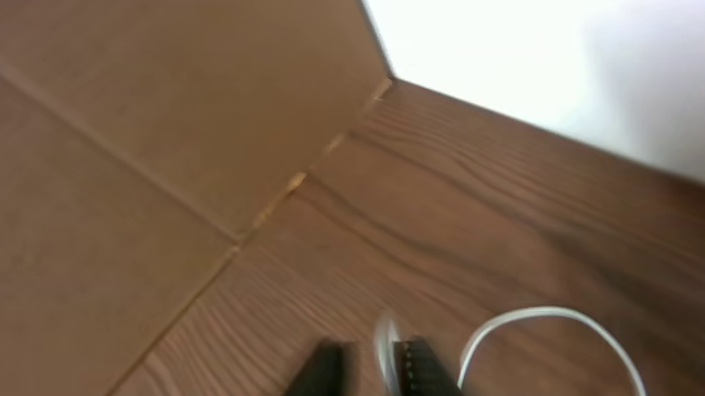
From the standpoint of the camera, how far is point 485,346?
263 millimetres

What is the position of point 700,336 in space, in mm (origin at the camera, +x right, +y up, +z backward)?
(196, -77, -220)

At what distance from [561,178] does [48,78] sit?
1.120 feet

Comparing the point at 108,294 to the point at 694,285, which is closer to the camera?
the point at 694,285

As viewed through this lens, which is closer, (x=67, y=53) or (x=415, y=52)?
(x=67, y=53)

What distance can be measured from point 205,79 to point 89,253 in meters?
0.150

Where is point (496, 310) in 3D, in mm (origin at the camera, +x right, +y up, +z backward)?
(97, -75, -273)

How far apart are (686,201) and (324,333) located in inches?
10.43

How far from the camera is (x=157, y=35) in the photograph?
0.929 ft

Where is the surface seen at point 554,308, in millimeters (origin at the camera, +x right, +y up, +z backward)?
(130, -71, -258)

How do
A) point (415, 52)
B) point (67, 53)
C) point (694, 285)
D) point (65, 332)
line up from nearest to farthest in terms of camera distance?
1. point (694, 285)
2. point (67, 53)
3. point (65, 332)
4. point (415, 52)

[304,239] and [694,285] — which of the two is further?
[304,239]

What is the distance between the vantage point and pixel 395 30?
1.278 ft

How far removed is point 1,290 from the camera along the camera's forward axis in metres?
0.279

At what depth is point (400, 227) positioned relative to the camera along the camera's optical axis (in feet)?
1.109

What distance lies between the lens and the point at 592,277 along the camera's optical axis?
0.259m

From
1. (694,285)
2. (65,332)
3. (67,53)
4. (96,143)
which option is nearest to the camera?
(694,285)

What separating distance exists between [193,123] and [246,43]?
0.238 feet

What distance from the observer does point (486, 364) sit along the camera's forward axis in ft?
0.843

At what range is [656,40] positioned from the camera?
221mm

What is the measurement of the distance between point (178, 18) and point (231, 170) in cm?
12.0

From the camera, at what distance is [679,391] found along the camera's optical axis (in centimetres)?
21.1

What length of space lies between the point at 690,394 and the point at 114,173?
376 millimetres
